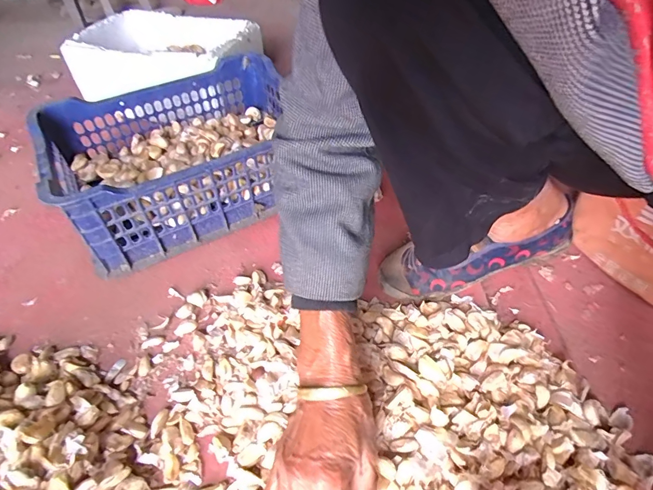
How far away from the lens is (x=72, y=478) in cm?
33.9

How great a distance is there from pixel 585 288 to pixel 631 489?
0.791ft

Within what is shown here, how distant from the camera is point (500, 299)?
0.50 m

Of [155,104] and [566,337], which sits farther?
[155,104]

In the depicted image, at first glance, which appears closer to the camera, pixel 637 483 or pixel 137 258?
pixel 637 483

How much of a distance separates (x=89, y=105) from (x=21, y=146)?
0.902 feet

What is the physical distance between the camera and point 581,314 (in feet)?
1.62

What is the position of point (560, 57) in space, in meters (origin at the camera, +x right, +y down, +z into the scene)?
(0.079, -0.063, 0.138)

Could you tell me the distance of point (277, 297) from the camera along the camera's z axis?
0.51 m

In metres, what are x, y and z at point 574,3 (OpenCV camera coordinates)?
(0.073, -0.071, 0.120)

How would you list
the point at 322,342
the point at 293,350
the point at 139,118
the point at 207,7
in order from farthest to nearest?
the point at 207,7, the point at 139,118, the point at 293,350, the point at 322,342

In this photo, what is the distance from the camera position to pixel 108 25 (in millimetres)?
859

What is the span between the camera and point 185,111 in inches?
28.11

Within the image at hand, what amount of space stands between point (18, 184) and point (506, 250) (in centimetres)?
78.3

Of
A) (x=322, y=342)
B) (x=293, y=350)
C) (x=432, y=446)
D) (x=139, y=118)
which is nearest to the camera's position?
(x=322, y=342)

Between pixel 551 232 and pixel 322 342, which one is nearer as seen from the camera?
pixel 322 342

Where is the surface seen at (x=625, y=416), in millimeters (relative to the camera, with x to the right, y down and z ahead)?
(297, 170, 406)

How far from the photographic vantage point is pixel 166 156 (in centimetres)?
63.6

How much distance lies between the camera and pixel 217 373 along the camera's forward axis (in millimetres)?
439

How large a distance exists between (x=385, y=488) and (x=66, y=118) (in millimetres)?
656

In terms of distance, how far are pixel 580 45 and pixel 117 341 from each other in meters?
0.52

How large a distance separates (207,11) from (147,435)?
1541 millimetres

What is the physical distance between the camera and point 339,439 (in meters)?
0.30
